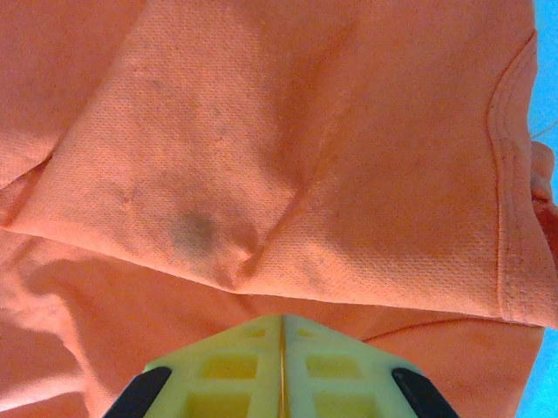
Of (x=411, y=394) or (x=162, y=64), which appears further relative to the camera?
(x=162, y=64)

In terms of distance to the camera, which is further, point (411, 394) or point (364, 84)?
point (364, 84)

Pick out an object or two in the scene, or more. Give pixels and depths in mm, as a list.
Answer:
- orange t-shirt (305, 131): 144 mm

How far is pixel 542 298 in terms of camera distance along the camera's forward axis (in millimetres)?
97

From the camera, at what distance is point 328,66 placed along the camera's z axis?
14.2 centimetres

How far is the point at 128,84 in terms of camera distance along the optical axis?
0.137 meters

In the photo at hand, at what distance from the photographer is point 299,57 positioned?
0.138m

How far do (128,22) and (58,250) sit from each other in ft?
0.426

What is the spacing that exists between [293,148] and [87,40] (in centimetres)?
12.2

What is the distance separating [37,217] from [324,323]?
15.1 centimetres

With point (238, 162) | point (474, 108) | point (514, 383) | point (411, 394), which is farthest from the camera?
point (514, 383)

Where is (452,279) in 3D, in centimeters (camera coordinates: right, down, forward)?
(5.5, 2.2, 10.7)

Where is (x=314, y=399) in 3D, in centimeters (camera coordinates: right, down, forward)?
(0.6, 3.2, 5.7)

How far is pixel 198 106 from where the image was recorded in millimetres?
139

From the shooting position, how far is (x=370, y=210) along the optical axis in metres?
0.124

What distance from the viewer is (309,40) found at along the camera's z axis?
13.8 cm

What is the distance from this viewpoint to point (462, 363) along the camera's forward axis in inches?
6.81

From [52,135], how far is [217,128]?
92 mm
